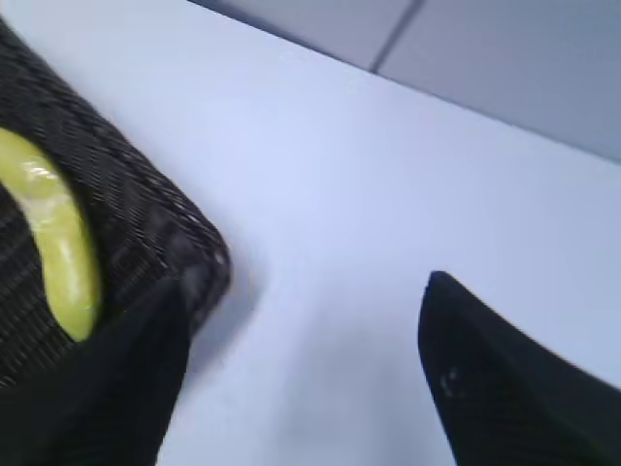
the spot at x=515, y=264 depth: 401 millimetres
camera-to-spot at x=80, y=353 distance: 84 millimetres
the spot at x=576, y=407 observed depth: 66 millimetres
range to the spot at x=373, y=287: 384 millimetres
the spot at x=549, y=155 depth value: 420 millimetres
